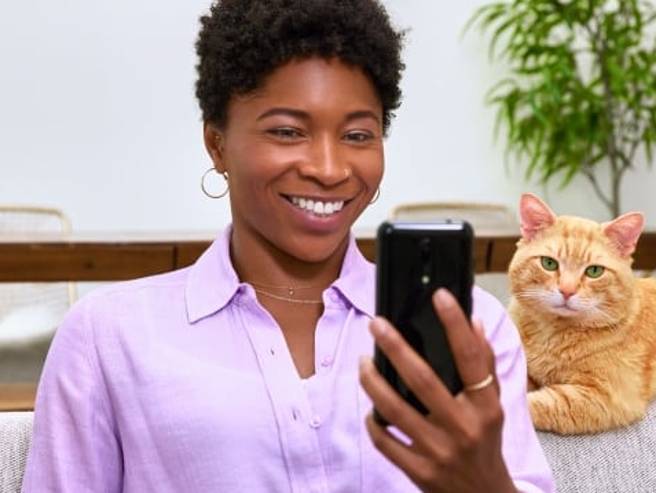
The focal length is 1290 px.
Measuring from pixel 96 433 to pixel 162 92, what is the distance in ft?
11.9

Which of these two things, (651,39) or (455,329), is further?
(651,39)

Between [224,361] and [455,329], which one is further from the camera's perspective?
[224,361]

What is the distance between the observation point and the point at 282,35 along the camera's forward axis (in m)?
1.20

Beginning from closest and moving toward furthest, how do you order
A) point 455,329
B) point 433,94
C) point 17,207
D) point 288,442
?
point 455,329
point 288,442
point 17,207
point 433,94

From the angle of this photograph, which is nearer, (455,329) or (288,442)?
(455,329)

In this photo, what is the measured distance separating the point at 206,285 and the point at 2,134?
11.9 ft

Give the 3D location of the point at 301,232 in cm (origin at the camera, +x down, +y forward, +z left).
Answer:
(-1, 121, 2)

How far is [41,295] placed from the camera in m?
4.02

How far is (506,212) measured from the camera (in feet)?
13.7

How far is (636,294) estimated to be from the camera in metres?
1.52

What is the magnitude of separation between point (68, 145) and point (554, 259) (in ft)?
11.4

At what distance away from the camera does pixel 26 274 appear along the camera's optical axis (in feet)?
9.47

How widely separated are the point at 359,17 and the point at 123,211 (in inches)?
143

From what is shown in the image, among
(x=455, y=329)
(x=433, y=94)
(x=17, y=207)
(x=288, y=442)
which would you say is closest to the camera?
(x=455, y=329)

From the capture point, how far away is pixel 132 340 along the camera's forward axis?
1216mm

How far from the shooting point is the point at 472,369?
2.81 ft

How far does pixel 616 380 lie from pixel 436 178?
3487 millimetres

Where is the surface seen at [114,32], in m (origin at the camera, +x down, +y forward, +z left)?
(-0.77, 4.70, 0.77)

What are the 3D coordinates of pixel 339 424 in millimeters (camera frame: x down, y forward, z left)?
(164, 1191, -10)

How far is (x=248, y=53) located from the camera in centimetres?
120

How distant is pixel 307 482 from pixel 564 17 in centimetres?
372

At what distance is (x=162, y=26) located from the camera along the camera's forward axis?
4722 mm
